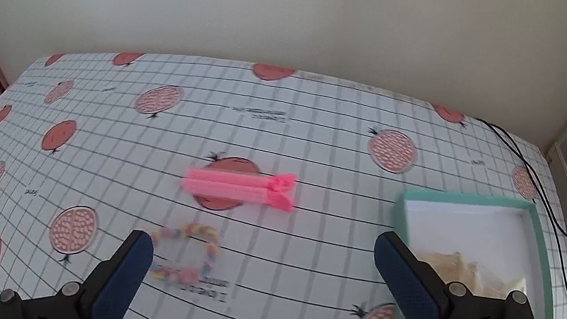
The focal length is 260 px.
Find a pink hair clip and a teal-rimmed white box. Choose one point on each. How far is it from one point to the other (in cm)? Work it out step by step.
Pink hair clip: at (259, 189), depth ≈ 23.5 cm
Teal-rimmed white box: at (468, 199), depth ≈ 21.7 cm
Offset across the image ≈ 22.7 cm
Depth offset = 23.5 - 21.7 = 1.8 cm
Total distance = √(offset across the image² + depth offset²) = √(22.7² + 1.8²) = 22.8 cm
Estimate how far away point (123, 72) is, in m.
0.405
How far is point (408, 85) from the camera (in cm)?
39.3
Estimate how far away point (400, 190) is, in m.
0.257
